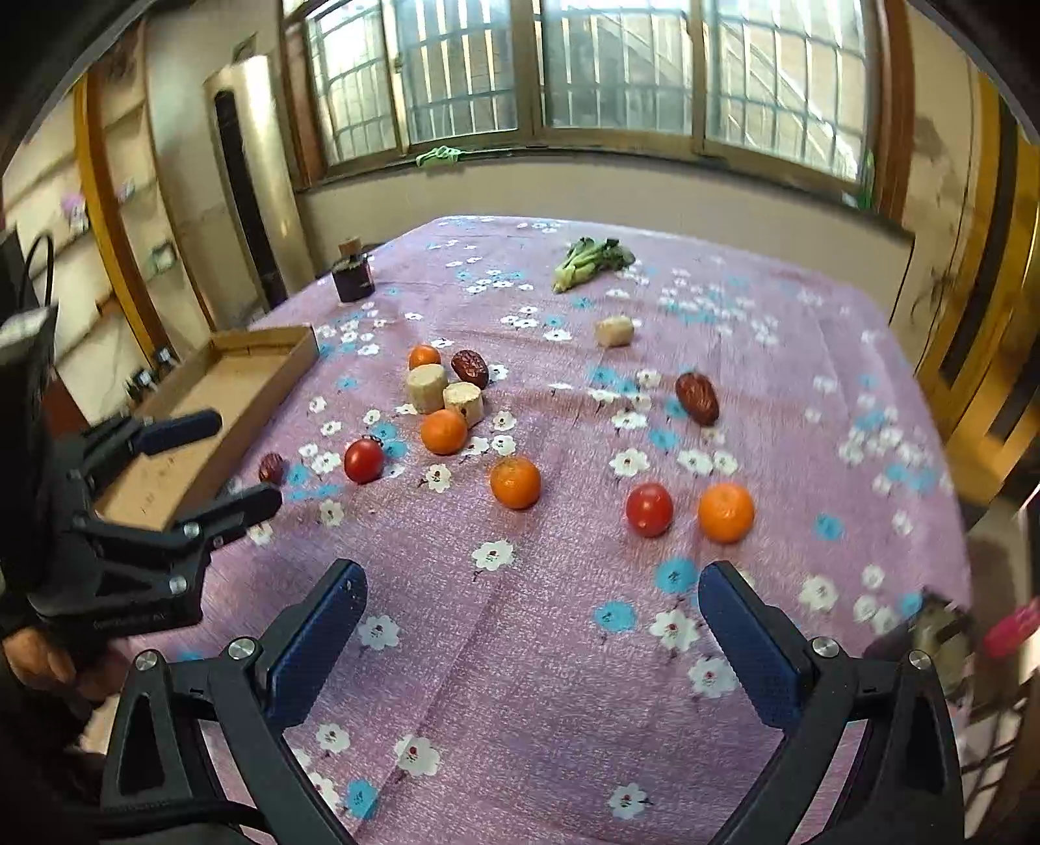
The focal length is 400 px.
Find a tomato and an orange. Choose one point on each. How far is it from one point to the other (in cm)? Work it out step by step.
Tomato: at (648, 509), depth ~ 22.4 cm
Orange: at (727, 509), depth ~ 21.4 cm
Gap in the image plane ~ 4.8 cm
Depth gap = 22.4 - 21.4 = 1.0 cm
Distance = sqrt(gap in the image plane**2 + depth gap**2) = sqrt(4.8**2 + 1.0**2) = 4.9 cm
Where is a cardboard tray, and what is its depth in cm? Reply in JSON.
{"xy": [244, 374], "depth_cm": 40.4}
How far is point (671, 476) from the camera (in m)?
0.260
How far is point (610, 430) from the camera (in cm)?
30.0
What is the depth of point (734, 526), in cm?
21.0
